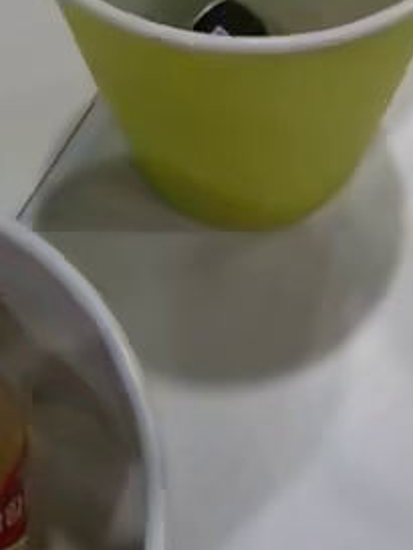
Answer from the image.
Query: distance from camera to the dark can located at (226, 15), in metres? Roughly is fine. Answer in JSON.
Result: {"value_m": 0.48}
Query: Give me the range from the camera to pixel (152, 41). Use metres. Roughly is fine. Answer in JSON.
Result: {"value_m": 0.28}
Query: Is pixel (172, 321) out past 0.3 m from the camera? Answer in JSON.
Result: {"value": true}
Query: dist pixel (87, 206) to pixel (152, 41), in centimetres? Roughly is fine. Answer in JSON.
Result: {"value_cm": 24}
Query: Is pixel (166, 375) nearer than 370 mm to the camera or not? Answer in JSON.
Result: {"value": false}
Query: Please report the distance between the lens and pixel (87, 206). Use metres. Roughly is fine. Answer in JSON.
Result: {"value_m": 0.50}
